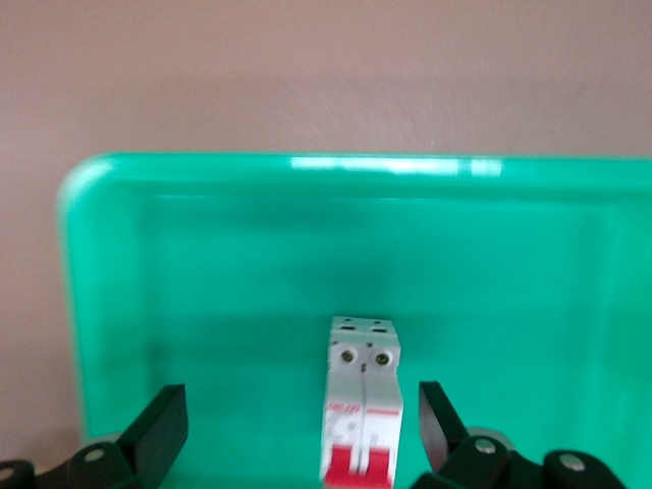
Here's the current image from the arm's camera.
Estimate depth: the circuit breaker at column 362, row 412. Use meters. roughly 0.182 m
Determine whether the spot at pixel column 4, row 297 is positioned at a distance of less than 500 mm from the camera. yes
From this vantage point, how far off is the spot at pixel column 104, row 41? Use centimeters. roughly 21.8 cm
